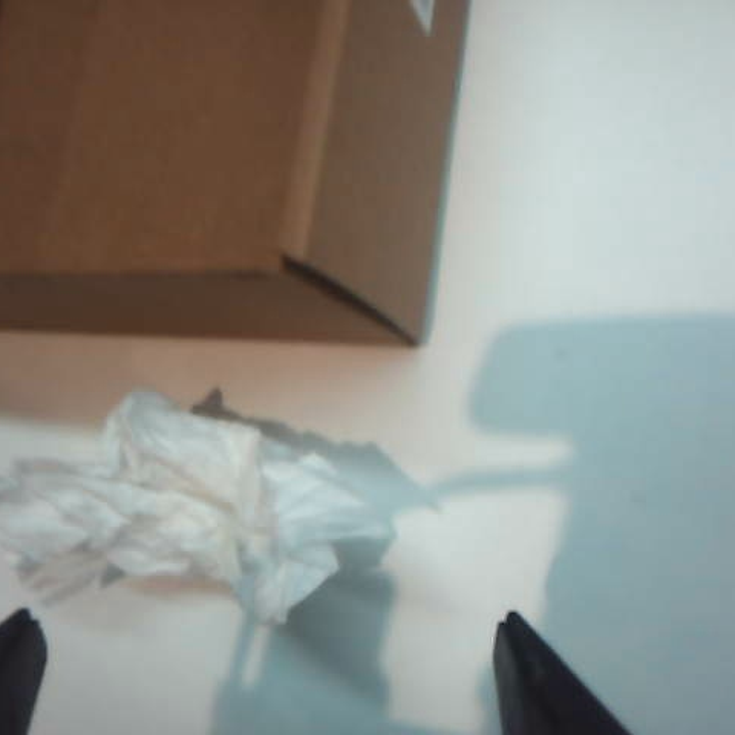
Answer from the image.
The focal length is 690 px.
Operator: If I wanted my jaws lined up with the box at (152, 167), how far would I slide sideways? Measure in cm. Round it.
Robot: Should be 5 cm left.
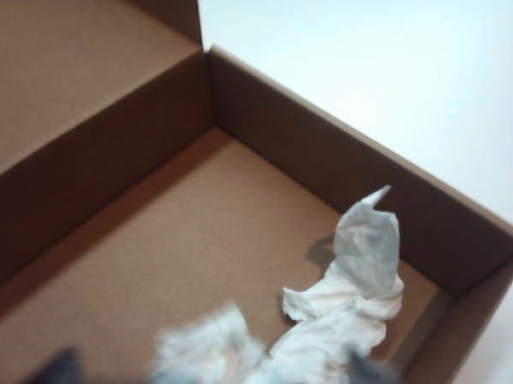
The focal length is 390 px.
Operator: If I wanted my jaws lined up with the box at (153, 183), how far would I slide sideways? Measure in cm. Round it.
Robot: Should be 5 cm left.
